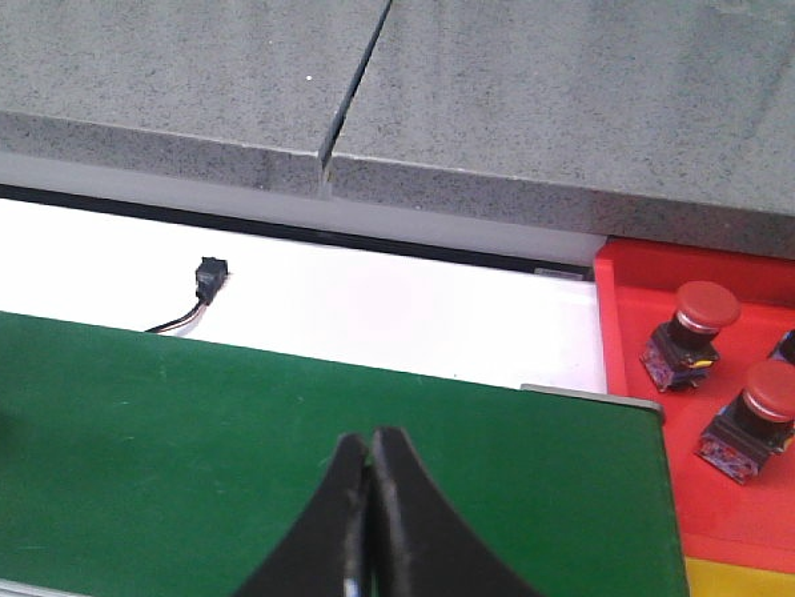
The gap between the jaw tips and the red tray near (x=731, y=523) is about 35.9 cm.
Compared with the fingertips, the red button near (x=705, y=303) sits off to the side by 20.5 cm right.
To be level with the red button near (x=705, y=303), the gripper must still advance 28.6 cm.
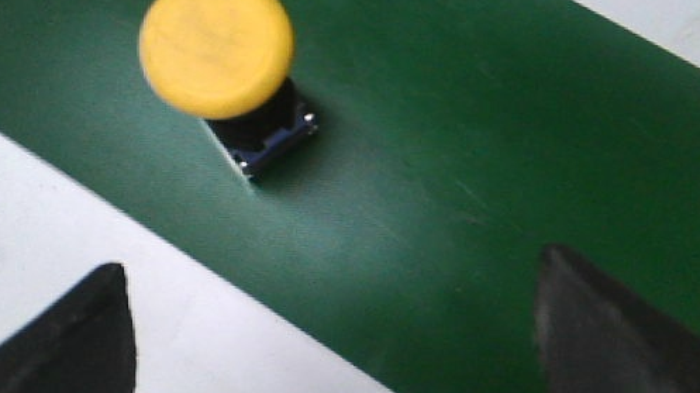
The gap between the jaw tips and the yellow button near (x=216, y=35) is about 6.7 cm.
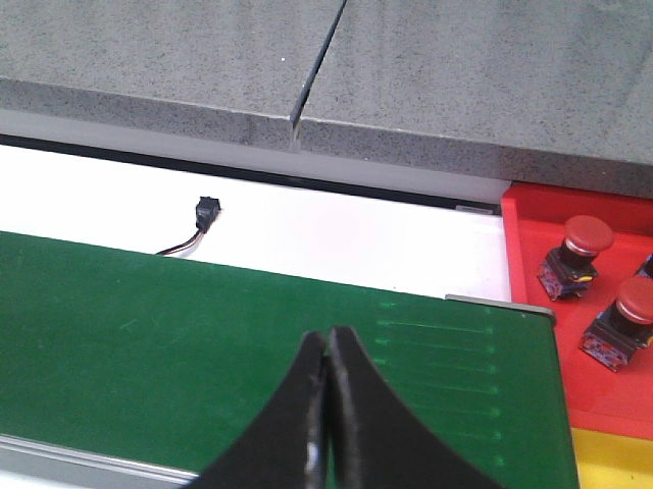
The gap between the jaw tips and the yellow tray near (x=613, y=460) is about 33.2 cm.
